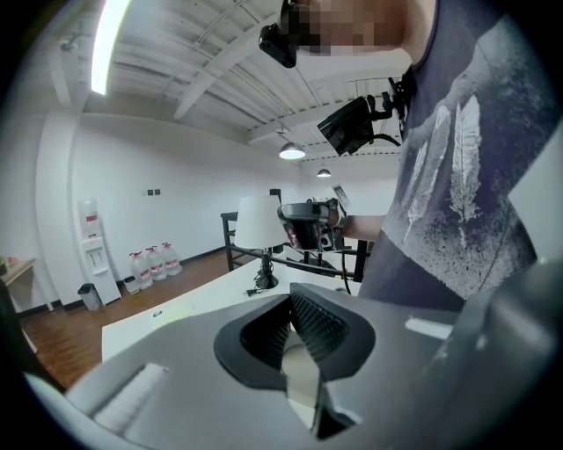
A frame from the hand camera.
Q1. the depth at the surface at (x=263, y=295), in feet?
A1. 1.5

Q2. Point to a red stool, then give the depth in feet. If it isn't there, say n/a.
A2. n/a

